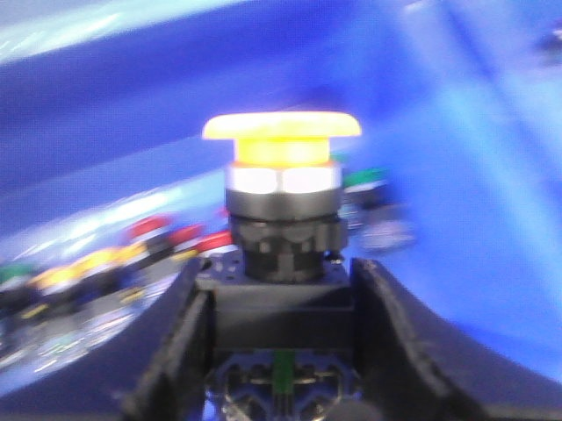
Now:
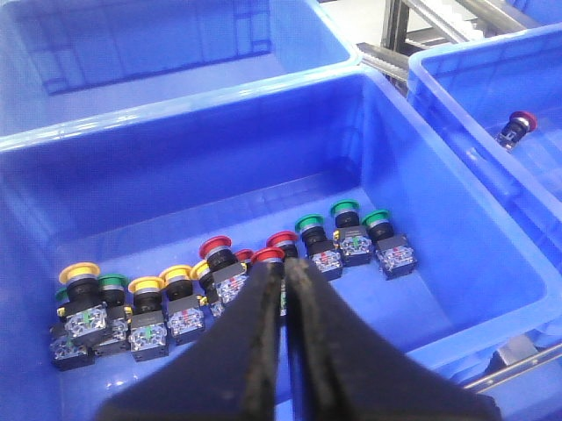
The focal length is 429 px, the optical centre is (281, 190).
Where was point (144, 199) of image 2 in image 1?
[45, 157]
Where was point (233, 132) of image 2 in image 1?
[157, 68]
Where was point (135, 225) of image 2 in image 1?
[43, 187]
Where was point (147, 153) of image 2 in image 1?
[28, 103]
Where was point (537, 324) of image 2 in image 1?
out of view
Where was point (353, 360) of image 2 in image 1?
on the gripper
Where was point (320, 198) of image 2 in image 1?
hidden
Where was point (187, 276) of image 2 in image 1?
[109, 267]
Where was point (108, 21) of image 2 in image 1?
out of view
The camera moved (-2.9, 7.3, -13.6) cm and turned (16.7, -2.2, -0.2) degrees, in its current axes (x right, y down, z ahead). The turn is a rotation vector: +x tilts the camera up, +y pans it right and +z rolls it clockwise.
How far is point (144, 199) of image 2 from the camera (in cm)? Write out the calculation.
In image 1: (45, 157)
Lens distortion: small
With the camera's turn undone = (45, 157) rotated by (-16.7, 2.2, 0.2) degrees = (62, 282)
Disparity in y = 282 - 199 = 83 px
Pixels from centre = 282 - 190 = 92 px
Depth = (focal length × move down - pixels from centre × move ahead) / disparity = (429 × 7.3 - 92 × (-13.6)) / 83 = (3131.7 - (-1251.2)) / 83 = 4382.9 / 83 = 52.8 cm
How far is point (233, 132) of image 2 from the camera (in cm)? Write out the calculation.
In image 1: (157, 68)
Lens distortion: small
With the camera's turn undone = (157, 68) rotated by (-16.7, 2.2, 0.2) degrees = (179, 196)
Disparity in y = 196 - 132 = 64 px
Pixels from centre = 196 - 190 = 6 px
Depth = (focal length × move down - pixels from centre × move ahead) / disparity = (429 × 7.3 - 6 × (-13.6)) / 64 = (3131.7 - (-81.6)) / 64 = 3213.3 / 64 = 50.2 cm
